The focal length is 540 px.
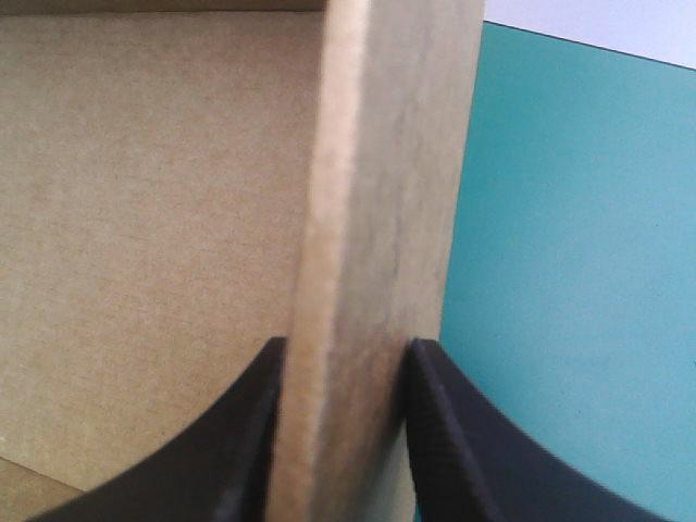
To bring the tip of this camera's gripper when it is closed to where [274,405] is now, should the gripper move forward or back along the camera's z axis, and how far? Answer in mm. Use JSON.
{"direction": "back", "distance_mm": 32}

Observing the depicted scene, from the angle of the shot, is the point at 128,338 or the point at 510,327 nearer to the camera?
the point at 128,338

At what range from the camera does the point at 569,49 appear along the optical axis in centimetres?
44.1

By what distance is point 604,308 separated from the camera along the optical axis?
361 millimetres

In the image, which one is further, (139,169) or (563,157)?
(563,157)

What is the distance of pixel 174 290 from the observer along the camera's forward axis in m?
0.164

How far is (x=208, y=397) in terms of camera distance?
0.165m

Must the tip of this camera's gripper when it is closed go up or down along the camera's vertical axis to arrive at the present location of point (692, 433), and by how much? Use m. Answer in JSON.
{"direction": "down", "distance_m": 0.085}

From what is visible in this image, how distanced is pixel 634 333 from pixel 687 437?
6.6 cm

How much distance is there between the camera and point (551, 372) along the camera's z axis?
358 millimetres

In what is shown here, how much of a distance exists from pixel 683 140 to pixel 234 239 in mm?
361

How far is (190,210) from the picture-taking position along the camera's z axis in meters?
0.161

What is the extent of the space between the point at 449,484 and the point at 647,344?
0.319m

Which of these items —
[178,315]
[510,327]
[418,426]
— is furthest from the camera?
[510,327]

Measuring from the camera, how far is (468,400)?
0.091 metres

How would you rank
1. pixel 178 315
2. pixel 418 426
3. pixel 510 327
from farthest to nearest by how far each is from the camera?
pixel 510 327, pixel 178 315, pixel 418 426

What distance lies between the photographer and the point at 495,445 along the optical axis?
0.078 meters

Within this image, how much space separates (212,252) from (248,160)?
0.029m

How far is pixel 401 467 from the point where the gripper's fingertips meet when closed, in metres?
0.024

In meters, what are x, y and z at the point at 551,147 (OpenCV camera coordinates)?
(0.157, -0.068, 0.414)

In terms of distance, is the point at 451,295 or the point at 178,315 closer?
the point at 178,315

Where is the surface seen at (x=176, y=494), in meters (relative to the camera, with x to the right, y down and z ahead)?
(-0.020, 0.030, 0.064)

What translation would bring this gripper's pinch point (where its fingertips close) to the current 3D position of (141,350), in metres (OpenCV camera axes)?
(-0.065, 0.004, 0.046)

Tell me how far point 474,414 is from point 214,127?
0.110 m

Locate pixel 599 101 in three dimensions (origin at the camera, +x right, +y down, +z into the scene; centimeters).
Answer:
(19.4, -10.3, 41.6)

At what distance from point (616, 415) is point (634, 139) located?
0.197 metres

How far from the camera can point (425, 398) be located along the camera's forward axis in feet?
0.324
